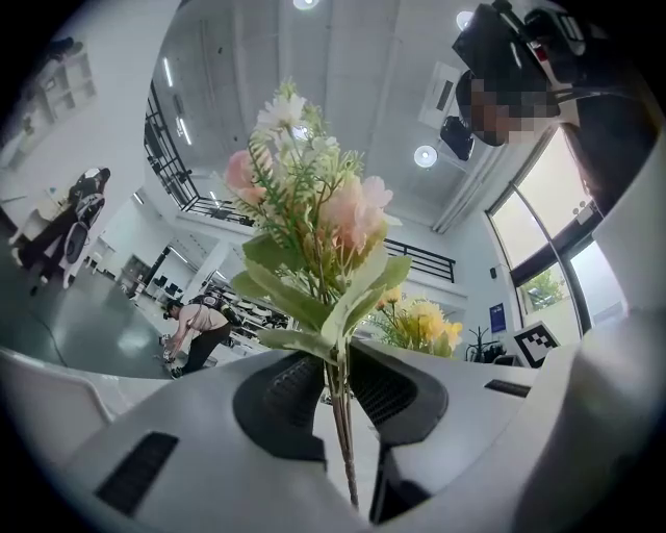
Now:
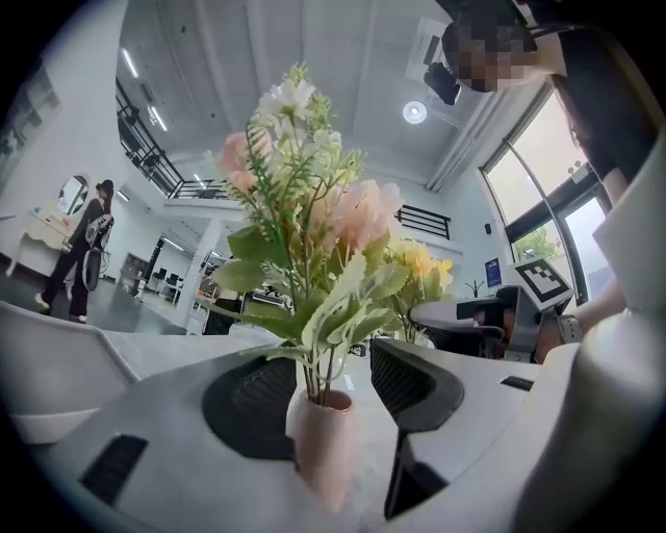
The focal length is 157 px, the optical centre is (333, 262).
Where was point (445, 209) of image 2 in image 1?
[451, 252]
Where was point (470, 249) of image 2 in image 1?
[475, 293]
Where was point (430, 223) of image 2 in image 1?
[435, 265]
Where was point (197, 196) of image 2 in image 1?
[209, 214]
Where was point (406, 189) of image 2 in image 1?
[413, 231]
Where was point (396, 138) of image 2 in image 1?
[406, 181]
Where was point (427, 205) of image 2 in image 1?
[432, 247]
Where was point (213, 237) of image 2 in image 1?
[219, 257]
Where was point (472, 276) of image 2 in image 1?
[477, 322]
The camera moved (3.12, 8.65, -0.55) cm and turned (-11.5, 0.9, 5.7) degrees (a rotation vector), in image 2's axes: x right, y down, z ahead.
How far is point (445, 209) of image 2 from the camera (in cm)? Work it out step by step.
Match in image 1: (451, 252)
Lens distortion: too large to triangulate
Depth ≈ 333.5 cm
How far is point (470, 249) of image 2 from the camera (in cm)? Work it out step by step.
Match in image 1: (475, 293)
Lens distortion: too large to triangulate
Depth ≈ 238.6 cm
